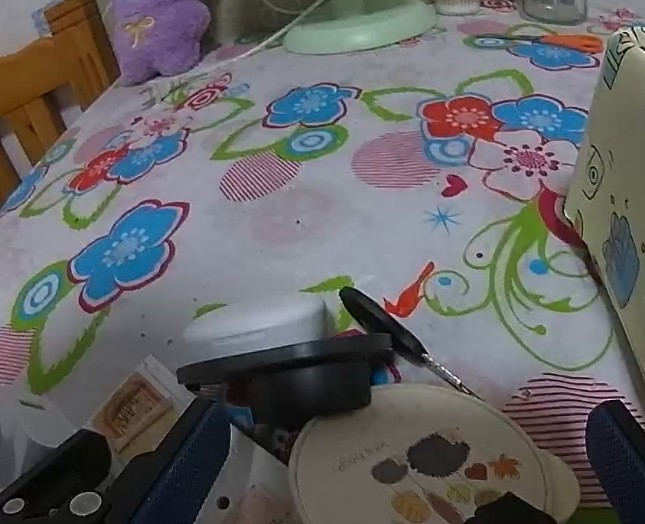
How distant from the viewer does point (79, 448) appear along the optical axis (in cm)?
12.9

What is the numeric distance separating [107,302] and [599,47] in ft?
1.471

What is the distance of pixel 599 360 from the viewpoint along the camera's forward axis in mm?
147

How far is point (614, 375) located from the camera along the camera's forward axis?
0.141 metres

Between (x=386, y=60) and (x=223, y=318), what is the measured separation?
326mm

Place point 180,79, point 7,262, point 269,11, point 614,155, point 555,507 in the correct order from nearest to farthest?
1. point 555,507
2. point 614,155
3. point 7,262
4. point 180,79
5. point 269,11

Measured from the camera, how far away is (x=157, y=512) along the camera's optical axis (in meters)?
0.076

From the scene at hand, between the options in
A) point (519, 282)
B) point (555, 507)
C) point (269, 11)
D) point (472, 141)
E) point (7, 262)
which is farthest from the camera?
point (269, 11)

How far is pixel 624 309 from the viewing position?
0.140 metres

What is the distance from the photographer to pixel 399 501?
0.109 m

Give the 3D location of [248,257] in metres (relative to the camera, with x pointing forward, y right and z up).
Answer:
(0.233, -0.037, 0.002)

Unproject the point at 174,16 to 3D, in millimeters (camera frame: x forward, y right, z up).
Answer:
(485, -186, 286)

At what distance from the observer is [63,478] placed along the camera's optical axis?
0.400 ft

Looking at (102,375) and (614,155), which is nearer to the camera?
(614,155)

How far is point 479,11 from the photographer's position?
1.607 ft

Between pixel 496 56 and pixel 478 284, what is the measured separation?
0.907 ft

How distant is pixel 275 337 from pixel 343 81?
11.35 inches

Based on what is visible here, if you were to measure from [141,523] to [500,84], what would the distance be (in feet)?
1.149

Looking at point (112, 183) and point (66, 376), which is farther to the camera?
point (112, 183)

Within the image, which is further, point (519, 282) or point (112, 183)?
point (112, 183)

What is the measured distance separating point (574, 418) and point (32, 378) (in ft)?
0.819

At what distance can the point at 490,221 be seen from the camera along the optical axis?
21.3 cm

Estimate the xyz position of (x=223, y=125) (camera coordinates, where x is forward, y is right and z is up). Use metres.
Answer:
(0.364, -0.082, 0.108)
